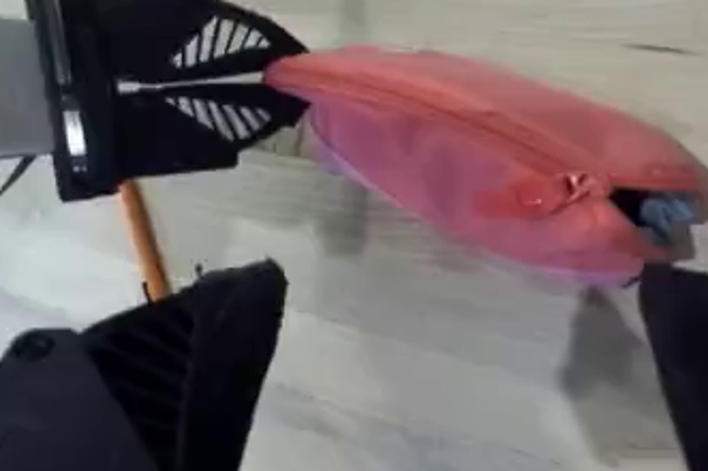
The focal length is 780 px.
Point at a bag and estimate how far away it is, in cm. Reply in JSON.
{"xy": [529, 170], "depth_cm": 33.3}
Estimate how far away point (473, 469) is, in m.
0.419
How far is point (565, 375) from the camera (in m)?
0.405
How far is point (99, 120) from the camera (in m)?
0.344
